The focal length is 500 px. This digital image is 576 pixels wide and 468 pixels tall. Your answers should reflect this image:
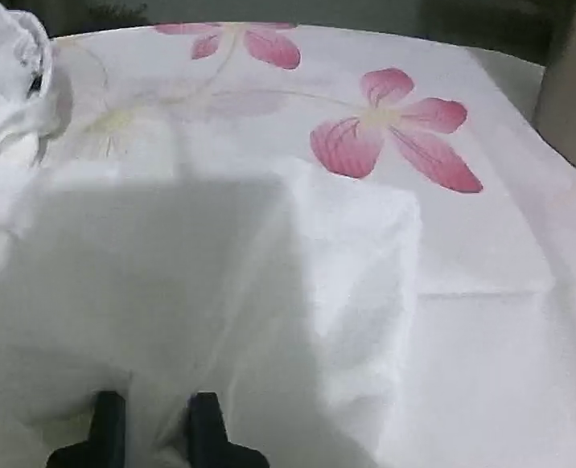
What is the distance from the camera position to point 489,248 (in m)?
0.174

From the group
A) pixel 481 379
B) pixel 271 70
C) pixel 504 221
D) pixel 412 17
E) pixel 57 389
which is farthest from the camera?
pixel 412 17

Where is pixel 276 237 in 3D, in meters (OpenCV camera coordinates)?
(-0.004, 0.001, 0.152)

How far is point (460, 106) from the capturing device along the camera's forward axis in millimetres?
252

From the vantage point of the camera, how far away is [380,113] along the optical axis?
232mm

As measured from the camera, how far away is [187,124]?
204mm

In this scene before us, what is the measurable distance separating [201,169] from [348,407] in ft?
0.332

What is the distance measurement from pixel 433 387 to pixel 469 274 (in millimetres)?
49

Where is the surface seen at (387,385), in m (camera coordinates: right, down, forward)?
(0.027, 0.038, 0.125)

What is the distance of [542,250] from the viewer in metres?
0.179

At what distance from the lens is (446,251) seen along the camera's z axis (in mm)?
169

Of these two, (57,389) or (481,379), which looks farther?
(481,379)

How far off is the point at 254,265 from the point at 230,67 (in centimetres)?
14.3

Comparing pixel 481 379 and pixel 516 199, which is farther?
pixel 516 199

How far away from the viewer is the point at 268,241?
0.150 metres

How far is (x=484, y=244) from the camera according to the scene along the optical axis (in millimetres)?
175

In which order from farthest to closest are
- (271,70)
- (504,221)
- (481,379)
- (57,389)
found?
(271,70), (504,221), (481,379), (57,389)

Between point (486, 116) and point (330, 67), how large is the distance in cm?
8.9

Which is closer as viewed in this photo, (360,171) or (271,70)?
(360,171)

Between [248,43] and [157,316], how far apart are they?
0.655ft

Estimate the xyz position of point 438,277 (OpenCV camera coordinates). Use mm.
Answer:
(50, 13, 159)

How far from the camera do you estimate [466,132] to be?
9.17 inches

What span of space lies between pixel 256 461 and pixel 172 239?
7.8 cm
